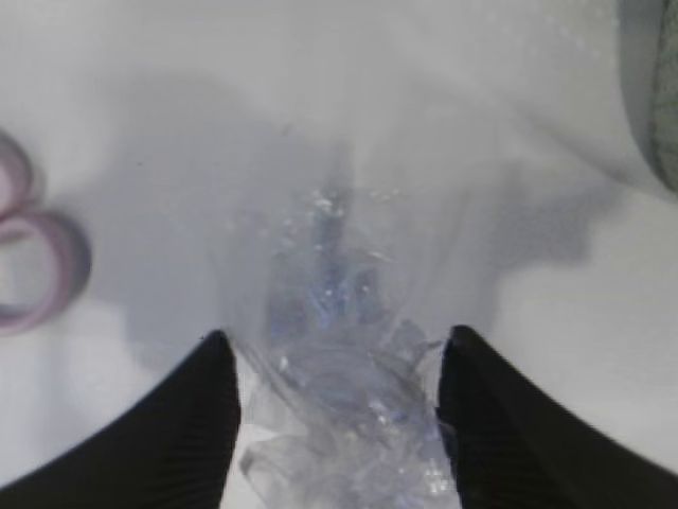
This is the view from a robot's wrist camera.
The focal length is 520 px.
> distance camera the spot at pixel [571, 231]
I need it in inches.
5.6
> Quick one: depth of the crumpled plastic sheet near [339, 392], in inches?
5.1
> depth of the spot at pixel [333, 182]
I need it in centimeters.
13.6
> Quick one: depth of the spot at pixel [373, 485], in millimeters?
131
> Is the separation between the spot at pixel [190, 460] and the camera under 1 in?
no
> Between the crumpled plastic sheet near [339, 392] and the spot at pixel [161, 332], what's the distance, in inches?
1.9
